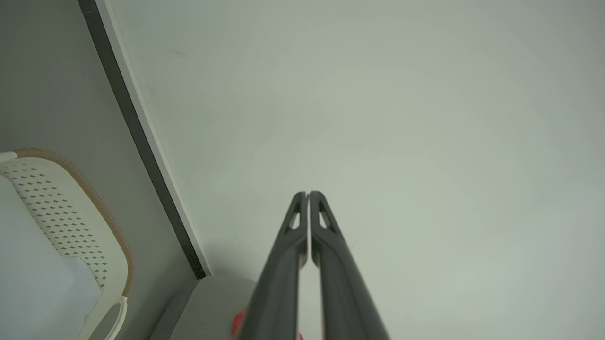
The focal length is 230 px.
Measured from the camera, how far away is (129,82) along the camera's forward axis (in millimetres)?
541

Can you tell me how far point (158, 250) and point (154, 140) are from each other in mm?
338

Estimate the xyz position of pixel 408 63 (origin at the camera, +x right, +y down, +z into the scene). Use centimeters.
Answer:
(23.8, -26.1, 50.4)

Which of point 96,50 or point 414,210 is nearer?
point 96,50

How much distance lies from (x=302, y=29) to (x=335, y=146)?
27.7 centimetres

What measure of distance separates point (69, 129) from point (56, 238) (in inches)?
8.79

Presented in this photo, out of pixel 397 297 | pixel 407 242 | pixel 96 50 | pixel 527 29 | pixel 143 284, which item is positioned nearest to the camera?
pixel 527 29

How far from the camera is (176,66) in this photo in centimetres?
52.8

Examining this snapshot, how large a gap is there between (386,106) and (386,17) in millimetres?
185

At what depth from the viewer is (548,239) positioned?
27.81 inches

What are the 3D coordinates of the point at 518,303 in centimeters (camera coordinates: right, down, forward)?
(87.1, 49.2, 87.2)

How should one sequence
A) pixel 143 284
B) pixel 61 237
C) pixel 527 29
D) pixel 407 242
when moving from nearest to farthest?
pixel 61 237 < pixel 527 29 < pixel 143 284 < pixel 407 242

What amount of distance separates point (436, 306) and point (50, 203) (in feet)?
3.96

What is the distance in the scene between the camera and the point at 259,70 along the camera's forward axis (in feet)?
1.72

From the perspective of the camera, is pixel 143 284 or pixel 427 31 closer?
pixel 427 31

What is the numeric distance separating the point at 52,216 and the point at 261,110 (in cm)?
44.4

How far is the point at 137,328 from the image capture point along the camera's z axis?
59.1cm

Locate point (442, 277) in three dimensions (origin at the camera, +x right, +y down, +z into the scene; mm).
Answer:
(515, 354, 827)

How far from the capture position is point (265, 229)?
2.494 ft

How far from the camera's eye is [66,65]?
0.45 metres

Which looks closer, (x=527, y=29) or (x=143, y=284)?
(x=527, y=29)

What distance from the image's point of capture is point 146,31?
49.5 cm

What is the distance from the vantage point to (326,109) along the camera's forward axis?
1.841 ft
